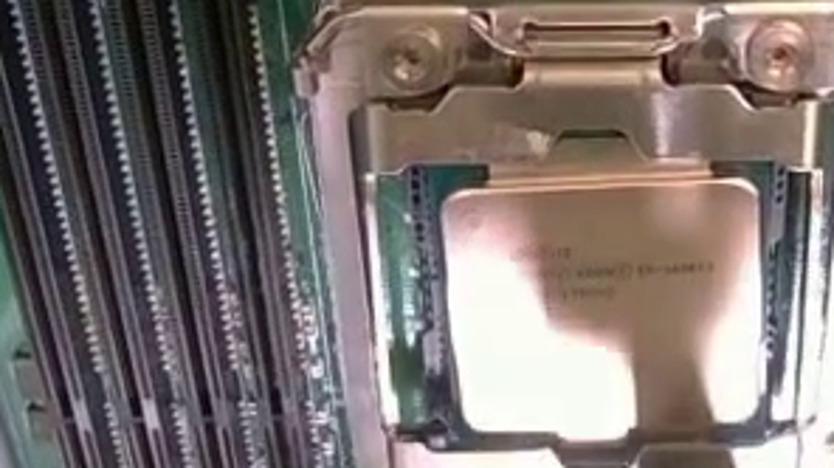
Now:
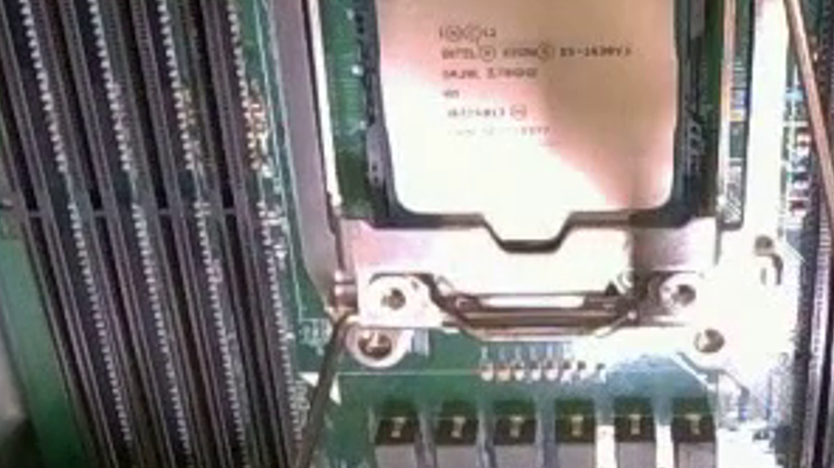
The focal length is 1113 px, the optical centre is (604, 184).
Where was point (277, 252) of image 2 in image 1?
[325, 450]
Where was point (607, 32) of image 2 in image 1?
[687, 250]
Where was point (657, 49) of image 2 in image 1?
[740, 266]
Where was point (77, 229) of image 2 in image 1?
[114, 428]
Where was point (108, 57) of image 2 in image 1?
[150, 262]
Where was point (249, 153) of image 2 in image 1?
[298, 354]
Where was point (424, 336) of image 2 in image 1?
out of view
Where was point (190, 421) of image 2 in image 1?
out of view
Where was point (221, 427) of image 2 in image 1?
out of view
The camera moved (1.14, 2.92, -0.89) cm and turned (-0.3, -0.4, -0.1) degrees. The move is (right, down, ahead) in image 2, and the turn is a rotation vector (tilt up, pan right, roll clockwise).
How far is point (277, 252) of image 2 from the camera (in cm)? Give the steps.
Match in image 1: (325, 450)
Lens distortion: small
Corrected for the turn = (325, 450) rotated by (0.3, 0.4, 0.1) degrees = (333, 443)
Parallax in y = 443 - 252 = 191 px
Pixels from centre = 443 - 184 = 259 px
Depth = (focal length * move down - pixels from centre * move ahead) / parallax = (1113 * 2.92 - 259 * (-0.89)) / 191 = (3249.96 - (-230.51)) / 191 = 3480.47 / 191 = 18.2 cm
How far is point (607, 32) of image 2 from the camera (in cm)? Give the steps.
Match in image 1: (687, 250)
Lens distortion: small
Corrected for the turn = (687, 250) rotated by (0.3, 0.4, 0.1) degrees = (695, 244)
Parallax in y = 244 - 32 = 212 px
Pixels from centre = 244 - 184 = 60 px
Depth = (focal length * move down - pixels from centre * move ahead) / parallax = (1113 * 2.92 - 60 * (-0.89)) / 212 = (3249.96 - (-53.4)) / 212 = 3303.36 / 212 = 15.6 cm
